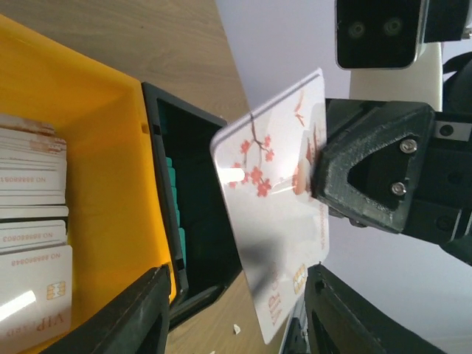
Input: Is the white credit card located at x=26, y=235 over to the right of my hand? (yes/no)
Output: No.
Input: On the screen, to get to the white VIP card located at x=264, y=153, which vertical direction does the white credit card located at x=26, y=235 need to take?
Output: up
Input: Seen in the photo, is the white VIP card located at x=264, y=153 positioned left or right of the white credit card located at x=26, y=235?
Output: right
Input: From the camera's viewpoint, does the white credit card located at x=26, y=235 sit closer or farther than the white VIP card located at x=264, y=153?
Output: farther
